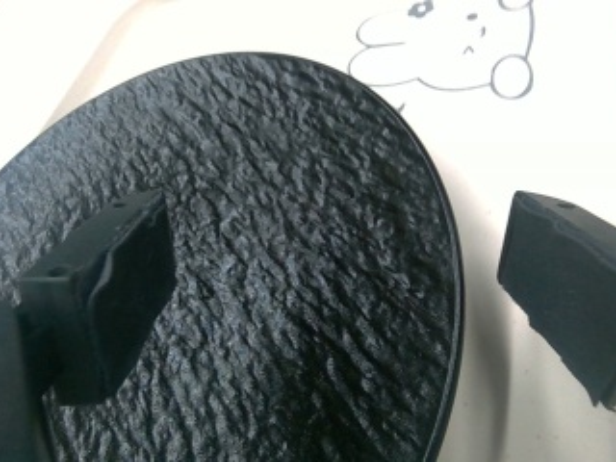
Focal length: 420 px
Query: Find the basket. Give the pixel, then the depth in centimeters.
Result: The camera can't see the basket from here.
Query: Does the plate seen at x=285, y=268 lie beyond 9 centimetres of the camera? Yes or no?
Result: Yes.
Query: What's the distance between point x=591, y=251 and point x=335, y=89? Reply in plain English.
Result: Point x=591, y=251 and point x=335, y=89 sit about 9.4 centimetres from each other.
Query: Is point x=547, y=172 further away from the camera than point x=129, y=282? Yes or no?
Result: Yes.
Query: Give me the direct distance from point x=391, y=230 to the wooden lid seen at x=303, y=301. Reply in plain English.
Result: This image doesn't seem to have a wooden lid in it.
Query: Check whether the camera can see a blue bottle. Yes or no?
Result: No.
